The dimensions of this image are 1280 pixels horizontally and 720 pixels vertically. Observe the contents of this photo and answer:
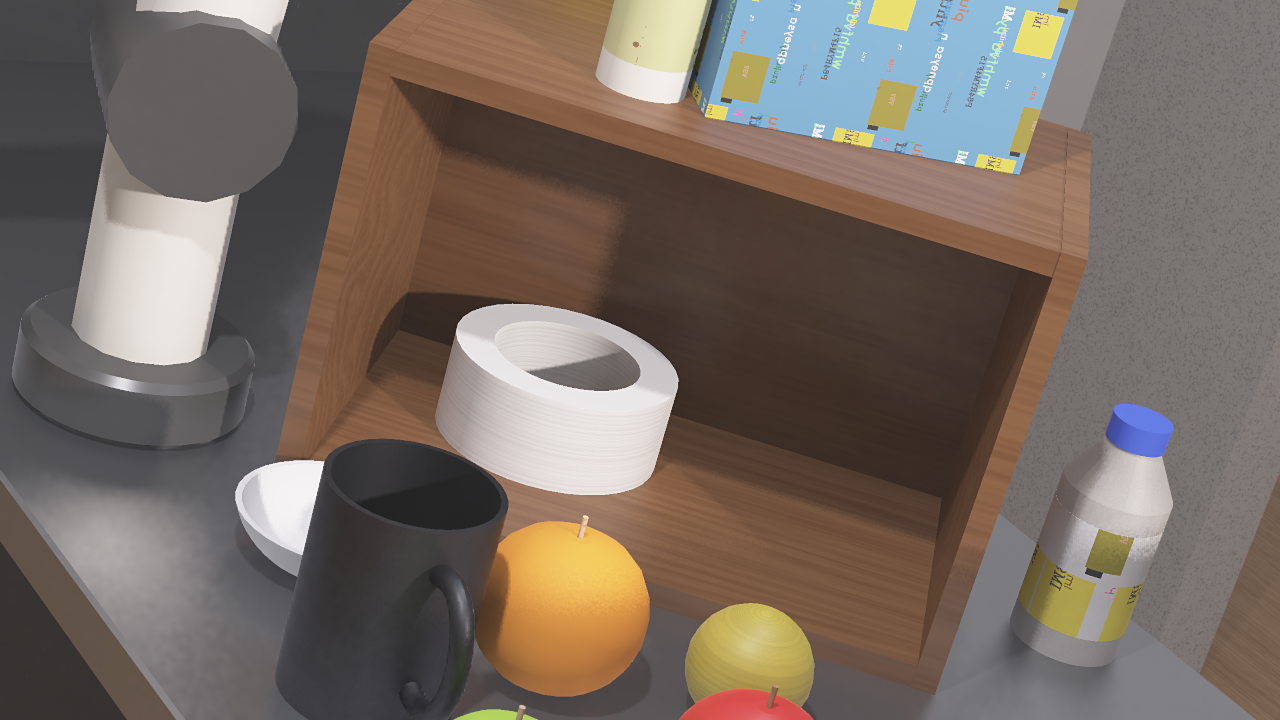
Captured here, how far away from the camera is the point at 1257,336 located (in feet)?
10.444

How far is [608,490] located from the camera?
4.301ft

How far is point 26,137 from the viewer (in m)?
1.568

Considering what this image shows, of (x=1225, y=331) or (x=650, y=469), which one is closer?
(x=650, y=469)

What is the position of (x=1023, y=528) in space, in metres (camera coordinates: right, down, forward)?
(0.511, 0.225, 3.517)

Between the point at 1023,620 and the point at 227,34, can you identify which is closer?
the point at 227,34

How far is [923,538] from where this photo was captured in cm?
135.9

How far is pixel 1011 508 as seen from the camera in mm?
3534

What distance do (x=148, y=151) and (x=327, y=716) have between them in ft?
0.930

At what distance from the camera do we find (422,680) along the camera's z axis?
1076 millimetres

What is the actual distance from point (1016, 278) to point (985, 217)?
19.7 cm

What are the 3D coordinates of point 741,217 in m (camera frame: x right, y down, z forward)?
(0.053, -0.074, 1.371)

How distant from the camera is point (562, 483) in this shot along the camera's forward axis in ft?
4.260

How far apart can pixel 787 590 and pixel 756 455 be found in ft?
0.470

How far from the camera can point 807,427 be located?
140.7 cm

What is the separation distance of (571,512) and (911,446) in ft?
0.704

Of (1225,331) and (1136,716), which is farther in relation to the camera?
(1225,331)

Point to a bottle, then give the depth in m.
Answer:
[1097, 542], 1.275 m
